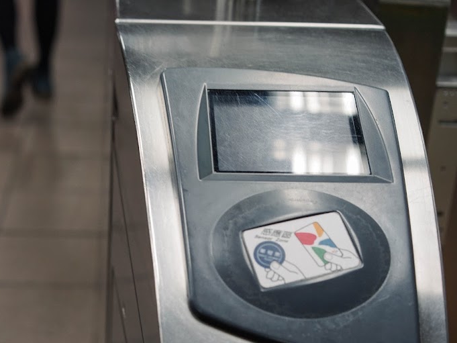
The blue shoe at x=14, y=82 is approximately 0.08 meters in width.
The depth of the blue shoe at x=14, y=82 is 4.40 meters.
